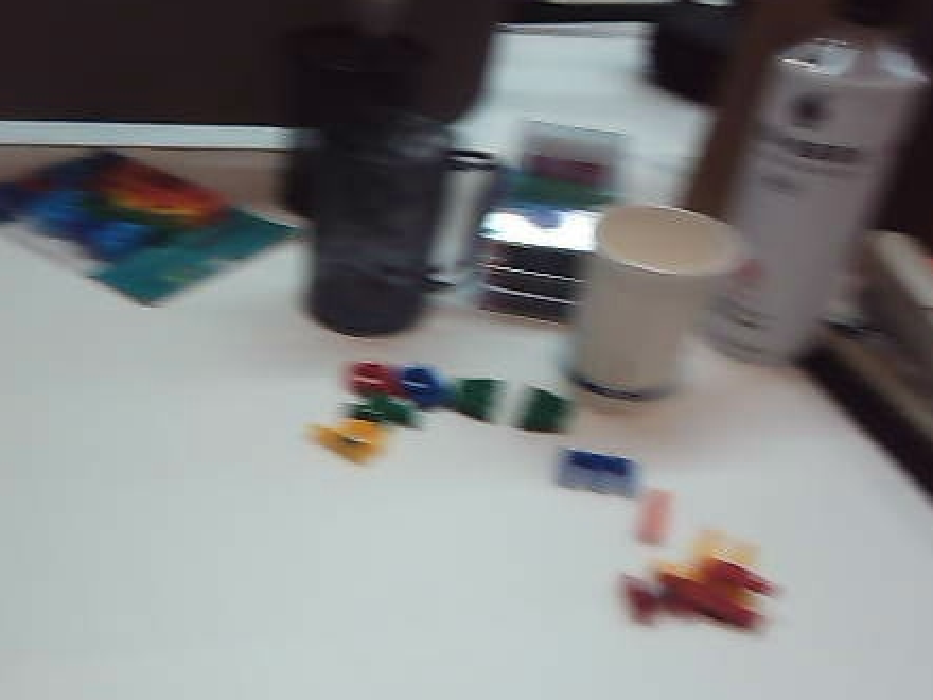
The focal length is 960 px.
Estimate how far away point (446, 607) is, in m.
0.37
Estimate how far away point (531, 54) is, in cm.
95.4
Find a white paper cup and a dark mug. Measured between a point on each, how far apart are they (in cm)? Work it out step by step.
White paper cup: at (690, 242), depth ≈ 46.8 cm
Dark mug: at (384, 168), depth ≈ 46.0 cm
Gap in the image plane ≈ 15.2 cm
Depth gap = 46.8 - 46.0 = 0.8 cm
Distance = √(gap in the image plane² + depth gap²) = √(15.2² + 0.8²) = 15.2 cm
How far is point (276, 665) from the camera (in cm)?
34.2
